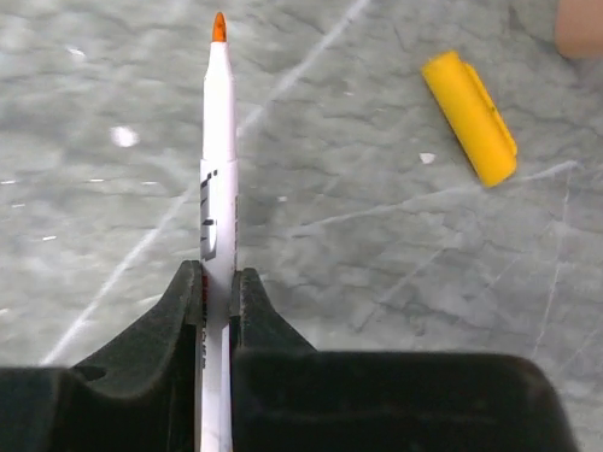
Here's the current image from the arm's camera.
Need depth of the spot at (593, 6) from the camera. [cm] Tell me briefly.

The camera sees the spot at (593, 6) at a depth of 14.4 centimetres.

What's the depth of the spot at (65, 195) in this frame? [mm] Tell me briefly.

The spot at (65, 195) is at a depth of 169 millimetres.

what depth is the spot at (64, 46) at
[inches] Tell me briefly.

The estimated depth of the spot at (64, 46) from the camera is 6.2 inches.

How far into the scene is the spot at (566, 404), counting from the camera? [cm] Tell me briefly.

The depth of the spot at (566, 404) is 19.9 centimetres.

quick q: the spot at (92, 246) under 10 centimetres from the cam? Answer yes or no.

no

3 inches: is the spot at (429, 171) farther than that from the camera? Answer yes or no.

yes

